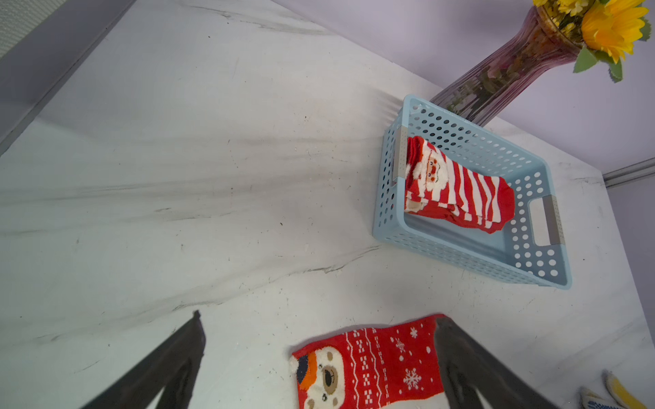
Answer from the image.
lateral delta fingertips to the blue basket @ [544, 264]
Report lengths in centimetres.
Right: 35.1 centimetres
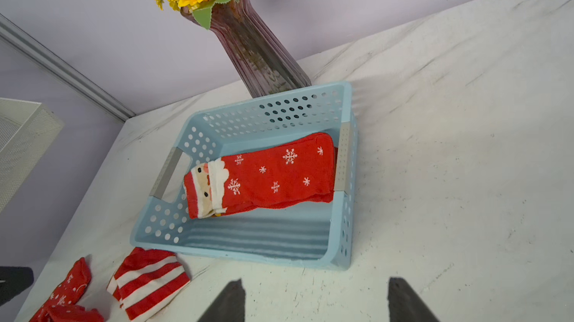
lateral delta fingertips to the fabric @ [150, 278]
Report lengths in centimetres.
Left: 23.0 centimetres
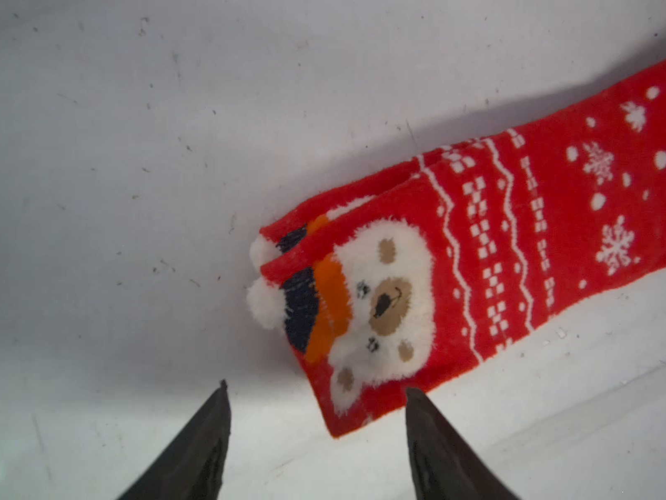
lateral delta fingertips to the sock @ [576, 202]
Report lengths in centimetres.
Right: 10.3 centimetres
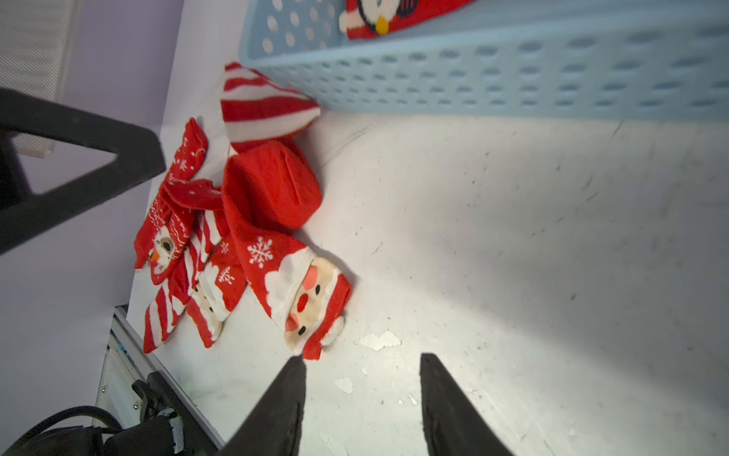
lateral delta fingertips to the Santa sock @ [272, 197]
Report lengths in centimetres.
Left: 7.9 centimetres
